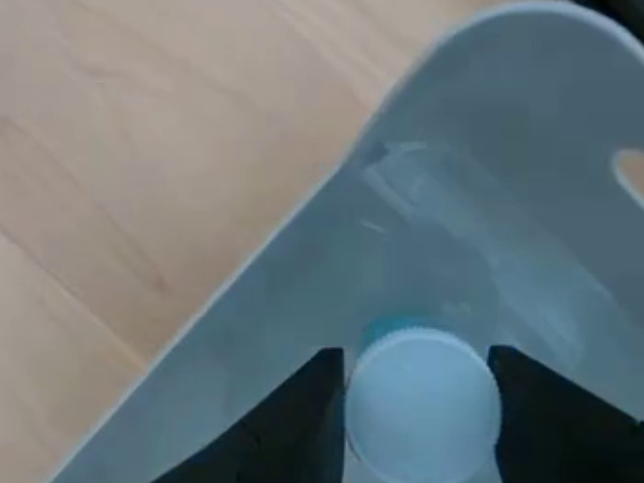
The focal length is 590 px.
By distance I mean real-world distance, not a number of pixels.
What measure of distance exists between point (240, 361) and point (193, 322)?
17 mm

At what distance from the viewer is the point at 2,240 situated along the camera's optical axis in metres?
0.164

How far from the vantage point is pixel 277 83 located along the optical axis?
0.543 ft

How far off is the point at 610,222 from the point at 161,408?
0.419 feet

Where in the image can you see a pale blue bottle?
[421, 407]

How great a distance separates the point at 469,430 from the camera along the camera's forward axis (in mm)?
93

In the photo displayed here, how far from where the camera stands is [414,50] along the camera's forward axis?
16.7 cm

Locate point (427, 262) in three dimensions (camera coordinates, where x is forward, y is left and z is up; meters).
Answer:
(0.168, -0.030, -0.006)

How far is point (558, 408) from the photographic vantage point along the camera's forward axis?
75 mm

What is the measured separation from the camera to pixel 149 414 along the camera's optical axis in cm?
16.7

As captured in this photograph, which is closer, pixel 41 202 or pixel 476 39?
pixel 476 39

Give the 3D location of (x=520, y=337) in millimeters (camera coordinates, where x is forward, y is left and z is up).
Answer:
(170, -59, -28)

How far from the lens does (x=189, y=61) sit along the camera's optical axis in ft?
0.539

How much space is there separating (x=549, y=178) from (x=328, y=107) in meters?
0.063

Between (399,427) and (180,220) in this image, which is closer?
(399,427)

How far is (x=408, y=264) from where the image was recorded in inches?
6.61

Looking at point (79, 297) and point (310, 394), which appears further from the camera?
point (79, 297)

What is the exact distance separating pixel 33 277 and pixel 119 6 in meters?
0.076
